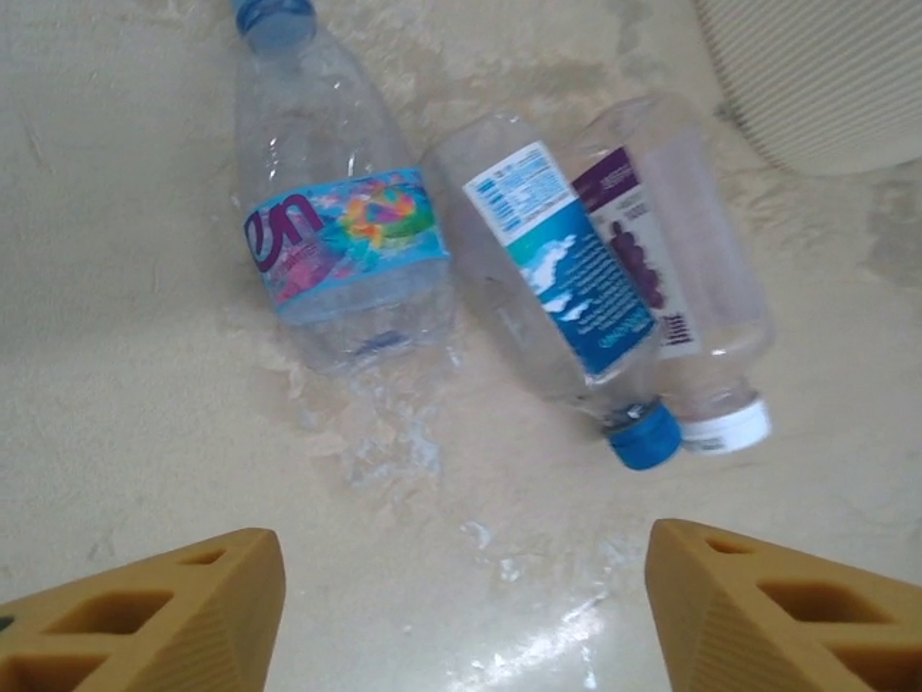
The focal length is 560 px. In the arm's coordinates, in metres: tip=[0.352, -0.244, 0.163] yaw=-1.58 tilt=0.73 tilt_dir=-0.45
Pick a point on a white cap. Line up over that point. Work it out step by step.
White cap: at (726, 427)
Going straight down, the gripper lands at: (329, 491)
Gap right in the image: about 0.163 m
Gap up in the image: about 0.026 m
Image right, in the arm's axes = (cos(yaw), sin(yaw)) = (cos(-1.58), sin(-1.58)) = (-0.009, -1.000)
Image up, in the arm's axes = (-sin(yaw), cos(yaw)) = (1.000, -0.009)
Move = gap right * image right + gap up * image up = 0.163 * (-0.009, -1.000) + 0.026 * (1.000, -0.009) = (0.025, -0.163) m
Goal = tip + move = (0.352, -0.244) + (0.025, -0.163) = (0.377, -0.407) m
Distance to move = sqrt(0.025^2 + (-0.163)^2) = 0.165 m
Already lined up (within 0.02 m)? 0.165 >= 0.02, so no
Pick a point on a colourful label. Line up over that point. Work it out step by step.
Colourful label: at (339, 238)
Going straight down, the gripper lands at: (329, 491)
Gap right in the image: about -0.008 m
Gap up in the image: about 0.088 m
Image right, in the arm's axes = (cos(yaw), sin(yaw)) = (cos(-1.58), sin(-1.58)) = (-0.009, -1.000)
Image up, in the arm's axes = (-sin(yaw), cos(yaw)) = (1.000, -0.009)
Move = gap right * image right + gap up * image up = -0.008 * (-0.009, -1.000) + 0.088 * (1.000, -0.009) = (0.088, 0.007) m
Goal = tip + move = (0.352, -0.244) + (0.088, 0.007) = (0.440, -0.237) m
Distance to move = sqrt(0.088^2 + 0.007^2) = 0.088 m
Already lined up (within 0.02 m)? 0.088 >= 0.02, so no
